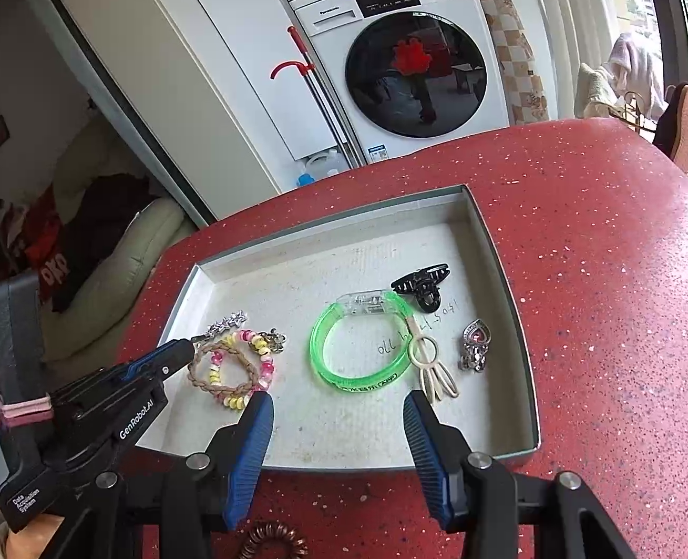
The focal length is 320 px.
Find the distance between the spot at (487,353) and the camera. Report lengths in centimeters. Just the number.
18.0
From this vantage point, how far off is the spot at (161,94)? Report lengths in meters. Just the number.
0.725
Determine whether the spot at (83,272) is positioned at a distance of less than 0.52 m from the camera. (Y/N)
N.
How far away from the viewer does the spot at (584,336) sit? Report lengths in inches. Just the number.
6.4
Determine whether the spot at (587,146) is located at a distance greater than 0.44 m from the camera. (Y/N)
N.
